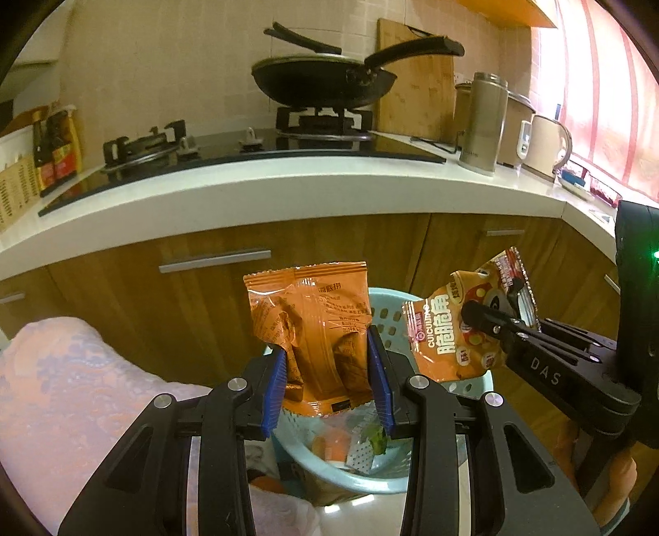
Camera distance of the spot at pixel (426, 278) in centimeters?
42.1 centimetres
Which one is closer to the lens, the spot at pixel (467, 206) or the spot at pixel (271, 407), in this image?
the spot at pixel (271, 407)
Depth estimate for the spot at pixel (403, 137), please. I need it in centimeters.
65.8 centimetres
Tell me how far into the scene the spot at pixel (168, 115) sits, measured from the camera. I need it in centimeters.
55.3 centimetres
Could you estimate how far the spot at pixel (215, 456) is from the camera in centimeters?
4.5 centimetres
Say the depth of the spot at pixel (310, 134). I need it in centimeters.
43.8 centimetres
